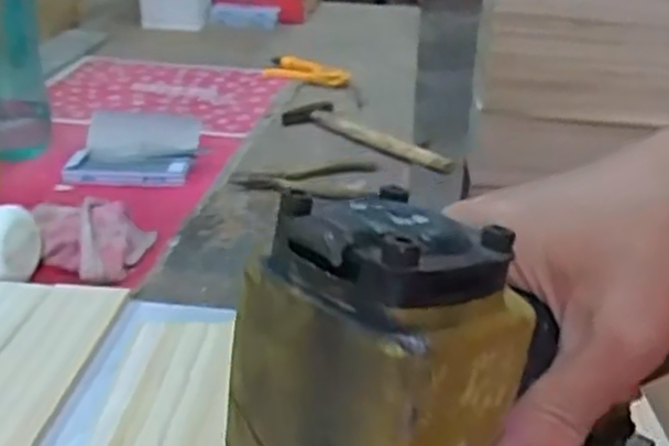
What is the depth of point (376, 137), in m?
0.917
